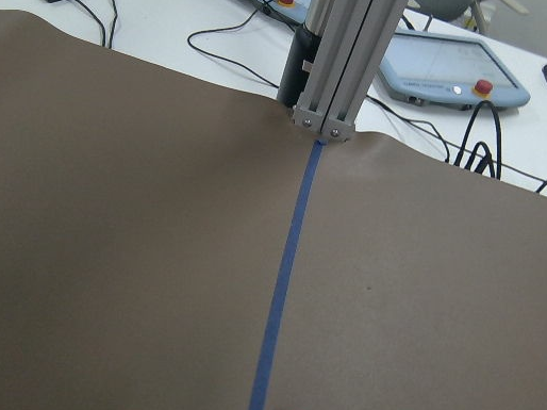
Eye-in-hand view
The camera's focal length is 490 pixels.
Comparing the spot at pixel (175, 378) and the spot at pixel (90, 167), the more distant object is the spot at pixel (90, 167).
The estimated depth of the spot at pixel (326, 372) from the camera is 37.0 cm.
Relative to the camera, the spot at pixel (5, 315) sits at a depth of 35.7 cm.
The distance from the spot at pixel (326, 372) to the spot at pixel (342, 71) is 30.8 cm.
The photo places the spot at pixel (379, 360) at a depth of 38.3 cm.
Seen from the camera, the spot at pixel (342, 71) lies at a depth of 52.0 cm.
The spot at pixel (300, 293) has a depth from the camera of 40.9 cm.
